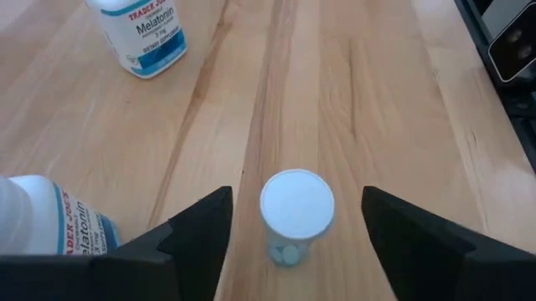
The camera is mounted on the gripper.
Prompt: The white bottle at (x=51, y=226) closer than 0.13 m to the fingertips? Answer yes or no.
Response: yes

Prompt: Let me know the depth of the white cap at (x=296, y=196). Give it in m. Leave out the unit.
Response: 0.094

